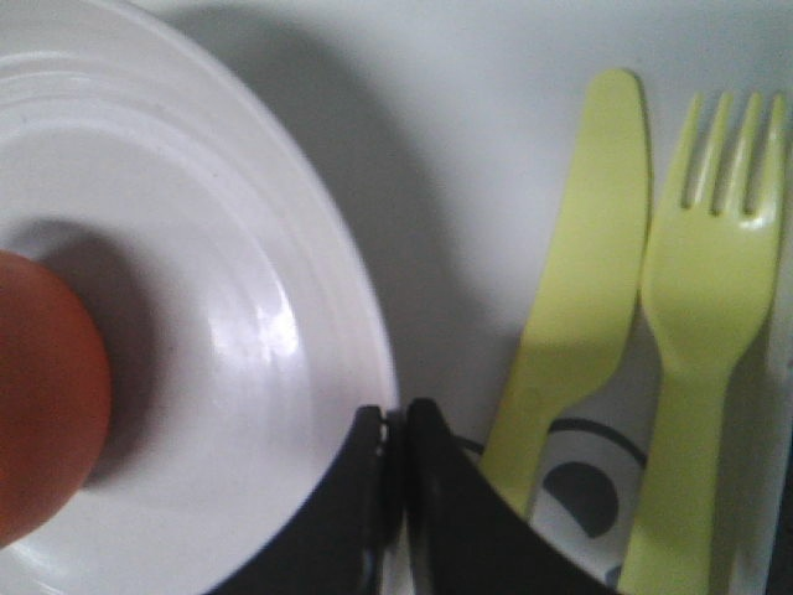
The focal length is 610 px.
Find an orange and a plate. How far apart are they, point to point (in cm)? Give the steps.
Orange: at (53, 358), depth ≈ 14.9 cm
Plate: at (153, 182), depth ≈ 16.2 cm
Gap across the image ≈ 4.8 cm
Depth gap = 16.2 − 14.9 = 1.3 cm
Total distance = √(gap across the image² + depth gap²) = √(4.8² + 1.3²) = 5.0 cm
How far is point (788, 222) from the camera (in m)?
0.123
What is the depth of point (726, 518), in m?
0.123
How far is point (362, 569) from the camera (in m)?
0.065
